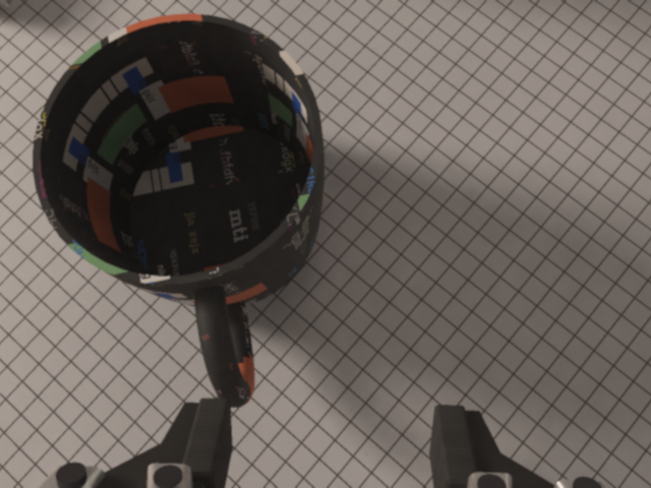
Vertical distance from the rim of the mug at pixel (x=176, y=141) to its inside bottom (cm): 7.0
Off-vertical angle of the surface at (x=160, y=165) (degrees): 90
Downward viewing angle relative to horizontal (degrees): 74
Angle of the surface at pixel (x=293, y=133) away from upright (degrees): 6
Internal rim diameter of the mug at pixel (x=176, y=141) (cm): 8.8
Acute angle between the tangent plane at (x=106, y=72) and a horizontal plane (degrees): 88
